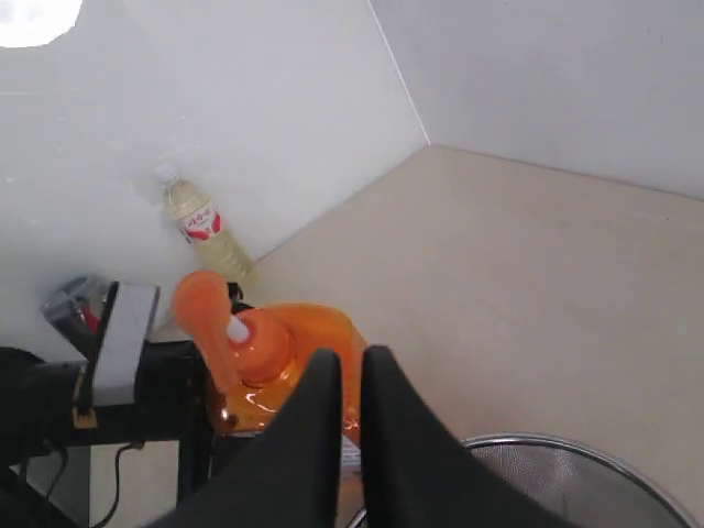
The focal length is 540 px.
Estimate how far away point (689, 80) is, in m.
0.495
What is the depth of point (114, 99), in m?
0.737
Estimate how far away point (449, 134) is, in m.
0.904
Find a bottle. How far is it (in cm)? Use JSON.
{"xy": [191, 209], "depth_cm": 78.4}
